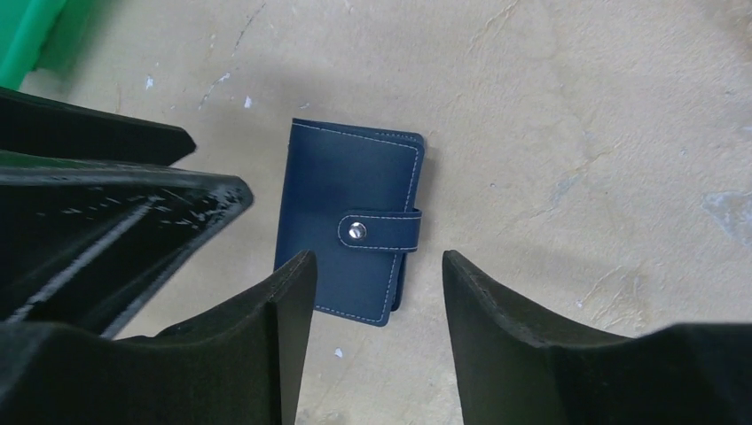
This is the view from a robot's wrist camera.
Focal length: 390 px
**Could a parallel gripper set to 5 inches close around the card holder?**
yep

